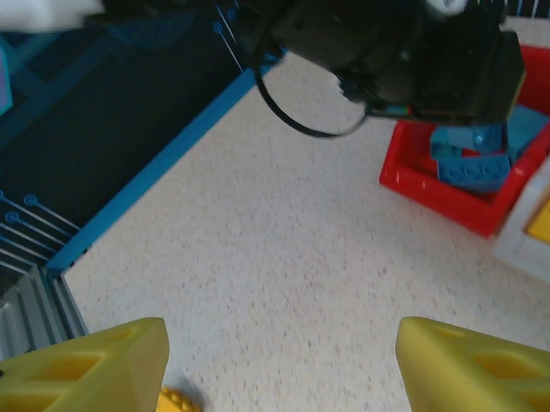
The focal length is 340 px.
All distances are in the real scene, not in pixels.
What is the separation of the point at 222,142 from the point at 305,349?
1.183ft

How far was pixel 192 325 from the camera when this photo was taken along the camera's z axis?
0.39 m

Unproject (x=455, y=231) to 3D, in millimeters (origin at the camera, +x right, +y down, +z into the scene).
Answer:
(180, 22, 335)

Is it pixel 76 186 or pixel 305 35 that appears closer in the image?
pixel 305 35

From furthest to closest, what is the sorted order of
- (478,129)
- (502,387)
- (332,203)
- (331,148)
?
1. (331,148)
2. (332,203)
3. (478,129)
4. (502,387)

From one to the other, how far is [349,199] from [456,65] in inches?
8.94

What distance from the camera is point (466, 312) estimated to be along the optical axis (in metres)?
0.29

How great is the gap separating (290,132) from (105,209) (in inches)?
14.08

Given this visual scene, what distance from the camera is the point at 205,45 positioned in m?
0.60

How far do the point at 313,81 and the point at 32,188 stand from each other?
0.48 metres

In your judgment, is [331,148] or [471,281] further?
[331,148]

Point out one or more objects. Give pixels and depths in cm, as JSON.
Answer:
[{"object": "red container", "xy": [447, 193], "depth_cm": 31.4}, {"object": "orange lego", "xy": [176, 399], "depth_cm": 32.4}]

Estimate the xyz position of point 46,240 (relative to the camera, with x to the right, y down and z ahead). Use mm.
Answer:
(-393, 54, 571)

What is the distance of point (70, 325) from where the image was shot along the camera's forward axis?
47.1cm

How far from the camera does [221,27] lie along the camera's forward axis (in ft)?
1.99

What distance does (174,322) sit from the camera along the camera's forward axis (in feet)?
1.33

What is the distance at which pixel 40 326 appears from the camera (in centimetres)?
48.8

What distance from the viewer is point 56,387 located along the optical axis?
5.8cm
